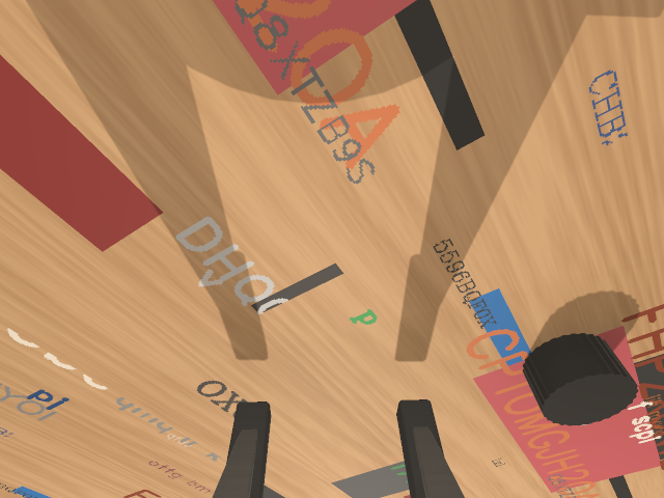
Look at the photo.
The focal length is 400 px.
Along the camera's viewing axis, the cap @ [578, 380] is 10.2 centimetres out.
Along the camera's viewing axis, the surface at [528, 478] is 16.4 centimetres out.
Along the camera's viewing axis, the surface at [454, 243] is 9.2 centimetres out.
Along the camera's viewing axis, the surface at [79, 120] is 7.4 centimetres out.
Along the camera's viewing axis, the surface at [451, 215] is 8.7 centimetres out.
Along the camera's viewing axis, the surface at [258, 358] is 11.5 centimetres out.
